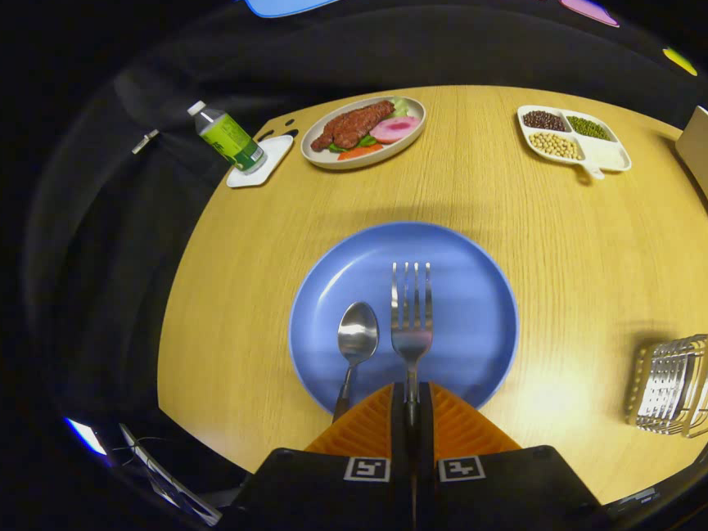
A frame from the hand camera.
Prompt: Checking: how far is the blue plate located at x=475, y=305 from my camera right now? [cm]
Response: Roughly 20.9cm.

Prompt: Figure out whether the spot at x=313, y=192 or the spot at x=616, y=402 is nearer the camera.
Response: The spot at x=616, y=402.

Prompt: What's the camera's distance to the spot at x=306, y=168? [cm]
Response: Roughly 42.0cm.

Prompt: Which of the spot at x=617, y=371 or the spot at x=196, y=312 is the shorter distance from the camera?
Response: The spot at x=617, y=371.

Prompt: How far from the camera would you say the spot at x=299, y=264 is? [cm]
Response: Roughly 32.3cm.

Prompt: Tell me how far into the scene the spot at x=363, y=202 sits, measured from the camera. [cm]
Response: Roughly 32.9cm.

